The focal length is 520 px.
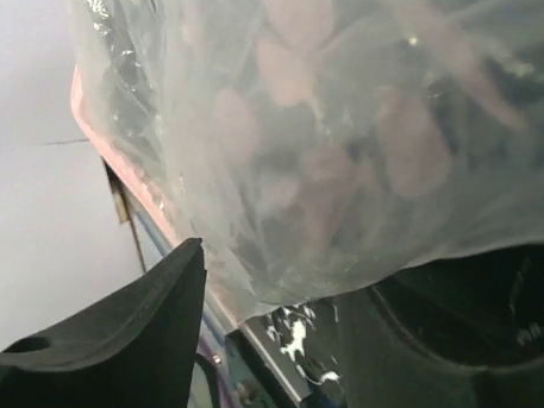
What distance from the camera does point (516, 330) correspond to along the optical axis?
0.369 feet

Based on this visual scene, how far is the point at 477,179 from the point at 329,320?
114 millimetres

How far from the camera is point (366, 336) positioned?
85mm

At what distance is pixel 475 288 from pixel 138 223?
427 mm

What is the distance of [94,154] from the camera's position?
468 mm

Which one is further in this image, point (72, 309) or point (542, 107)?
point (72, 309)

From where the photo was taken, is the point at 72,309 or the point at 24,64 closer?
the point at 24,64

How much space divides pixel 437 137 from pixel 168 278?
0.061 meters

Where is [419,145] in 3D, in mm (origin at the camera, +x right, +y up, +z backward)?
(30, 12, -104)

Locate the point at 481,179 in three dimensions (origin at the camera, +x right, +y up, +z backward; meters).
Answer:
(0.039, 0.005, -0.096)

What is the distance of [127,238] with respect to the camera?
1.805ft

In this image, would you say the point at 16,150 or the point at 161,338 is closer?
the point at 161,338

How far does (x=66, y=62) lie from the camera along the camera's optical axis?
39.8 centimetres

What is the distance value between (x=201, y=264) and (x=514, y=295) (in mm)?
70

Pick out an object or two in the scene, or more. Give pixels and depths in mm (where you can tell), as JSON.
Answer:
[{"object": "bag", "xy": [389, 68], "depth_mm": 104}, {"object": "pinkish zipper", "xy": [127, 163]}]

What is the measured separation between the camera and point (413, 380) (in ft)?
0.186

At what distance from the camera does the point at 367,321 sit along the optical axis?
0.286 ft

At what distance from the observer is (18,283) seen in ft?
1.644
